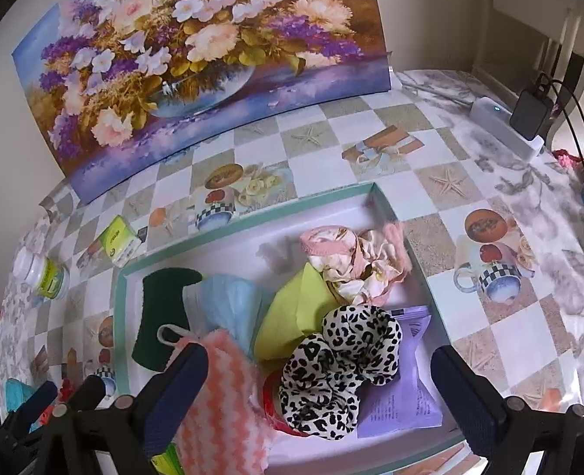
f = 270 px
Operator: I want to know how far the purple packet @ (403,395) is from pixel (410,335). [mm] Reply in plain English.
Robot: Around 41 mm, point to point.
Operator: What distance separates pixel (305,373) from pixel (136,268) (mm)? Reply in plain English.
Robot: Close to 224 mm.
Operator: How far from the camera would you say the purple packet @ (403,395) is (mm)? Reply in plain English.
Robot: The camera is 139 mm from the purple packet @ (403,395).
Operator: depth check: pixel (410,335) beyond pixel (243,143)? Write 1 for yes and 0 for no.
Robot: 0
Operator: Work out how far pixel (305,373) is from the camera's viewpoint. [mm] Reply in plain English.
Robot: Pixel (305,373) sits about 143 mm away.
Operator: need distance pixel (243,143) to pixel (186,290)
[mm] Reply in plain English.
Robot: Roughly 232 mm.
Operator: For this image, is the camera closer to pixel (213,83) or not, when compared with pixel (475,313)? Write 1 for yes and 0 for no.
Robot: 0
Operator: What distance separates pixel (213,83) from pixel (475,313) (mm)? Reply in plain English.
Robot: About 427 mm, straight-line.
